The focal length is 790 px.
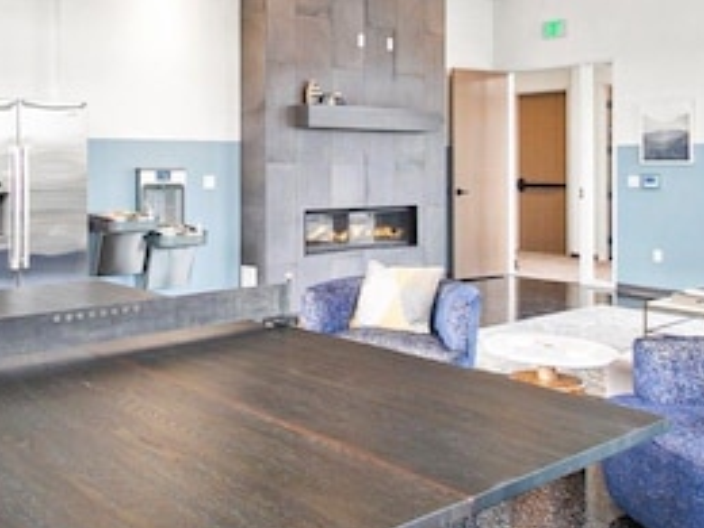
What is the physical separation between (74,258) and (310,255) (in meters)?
2.36

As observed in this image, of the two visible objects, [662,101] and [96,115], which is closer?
[96,115]

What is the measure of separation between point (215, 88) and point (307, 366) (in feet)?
15.3

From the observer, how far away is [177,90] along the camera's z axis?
6.15m

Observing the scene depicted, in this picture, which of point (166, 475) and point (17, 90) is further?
point (17, 90)

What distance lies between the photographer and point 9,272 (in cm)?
485

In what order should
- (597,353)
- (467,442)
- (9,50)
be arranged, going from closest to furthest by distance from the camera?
1. (467,442)
2. (597,353)
3. (9,50)

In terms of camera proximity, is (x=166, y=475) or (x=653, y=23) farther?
(x=653, y=23)

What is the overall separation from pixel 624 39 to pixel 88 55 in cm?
543

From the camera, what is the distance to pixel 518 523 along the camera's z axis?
10.4 feet

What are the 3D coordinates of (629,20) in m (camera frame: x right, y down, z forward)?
(2.68, -2.46, 8.23)

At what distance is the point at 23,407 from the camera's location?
1.75 meters

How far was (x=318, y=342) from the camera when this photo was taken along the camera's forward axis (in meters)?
2.51

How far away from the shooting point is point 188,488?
4.58 feet

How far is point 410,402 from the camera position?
1.97 metres

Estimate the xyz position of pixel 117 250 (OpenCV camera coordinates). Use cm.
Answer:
(-166, -9, 543)

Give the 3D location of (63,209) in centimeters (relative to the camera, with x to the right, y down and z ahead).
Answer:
(-190, -35, 498)

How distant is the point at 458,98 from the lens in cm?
898

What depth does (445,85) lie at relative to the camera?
8.27m

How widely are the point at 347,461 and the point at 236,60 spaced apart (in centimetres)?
552

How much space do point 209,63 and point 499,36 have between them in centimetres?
413

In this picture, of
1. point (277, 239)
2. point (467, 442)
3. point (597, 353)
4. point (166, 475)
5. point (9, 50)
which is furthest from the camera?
point (277, 239)

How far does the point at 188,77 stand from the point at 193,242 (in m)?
1.47
